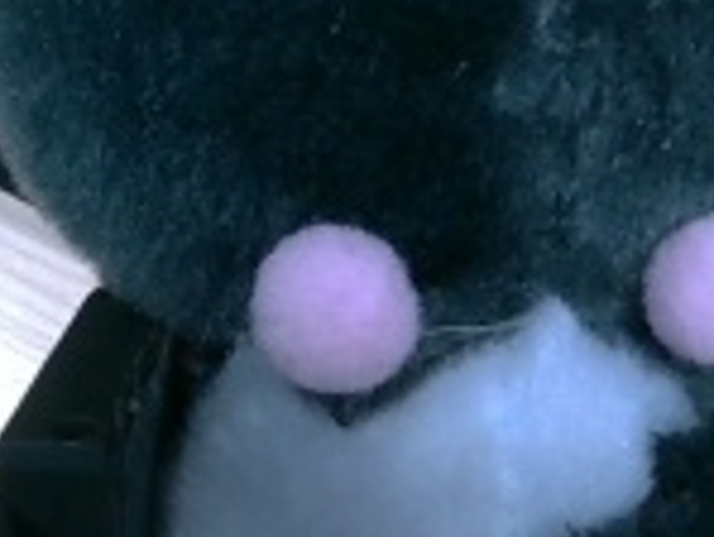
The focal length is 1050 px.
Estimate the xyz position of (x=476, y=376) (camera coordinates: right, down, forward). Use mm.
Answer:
(7, 7, 64)

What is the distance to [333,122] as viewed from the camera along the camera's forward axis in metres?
0.062

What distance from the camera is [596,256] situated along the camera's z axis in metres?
0.065

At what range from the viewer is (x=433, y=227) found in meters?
0.063

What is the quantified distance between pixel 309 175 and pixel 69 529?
0.097 feet

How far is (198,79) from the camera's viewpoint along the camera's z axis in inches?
2.44

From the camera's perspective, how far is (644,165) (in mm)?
64

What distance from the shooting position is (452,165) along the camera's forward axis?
62 millimetres

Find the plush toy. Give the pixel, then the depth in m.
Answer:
[424,26], 0.060 m

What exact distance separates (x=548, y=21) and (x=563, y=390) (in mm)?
22

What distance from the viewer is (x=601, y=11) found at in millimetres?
61

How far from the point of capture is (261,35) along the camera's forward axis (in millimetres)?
61

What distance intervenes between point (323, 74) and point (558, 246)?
0.018m

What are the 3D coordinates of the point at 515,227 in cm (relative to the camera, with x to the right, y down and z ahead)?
(1.0, -0.2, 6.4)
